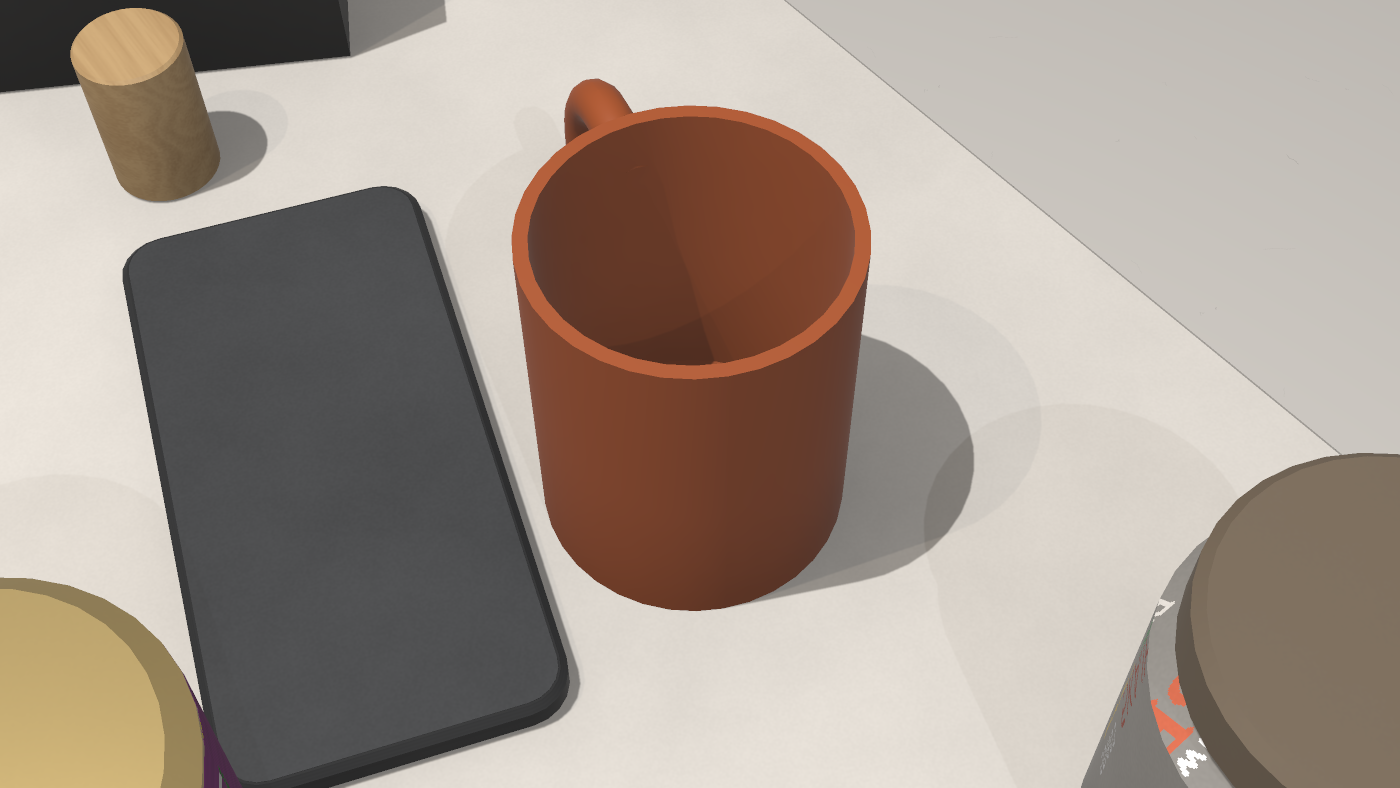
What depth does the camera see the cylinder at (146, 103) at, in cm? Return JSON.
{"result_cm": 42.3}
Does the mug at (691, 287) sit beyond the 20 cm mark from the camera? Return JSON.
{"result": true}
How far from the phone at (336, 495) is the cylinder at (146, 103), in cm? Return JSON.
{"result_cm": 11.0}
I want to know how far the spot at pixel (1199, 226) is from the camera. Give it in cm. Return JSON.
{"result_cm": 147.9}
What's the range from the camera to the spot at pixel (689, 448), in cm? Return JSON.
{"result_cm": 33.2}
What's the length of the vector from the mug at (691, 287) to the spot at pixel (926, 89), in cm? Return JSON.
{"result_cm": 121.9}
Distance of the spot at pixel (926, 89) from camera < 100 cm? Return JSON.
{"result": false}
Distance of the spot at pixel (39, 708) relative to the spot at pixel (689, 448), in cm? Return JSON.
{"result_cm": 13.2}
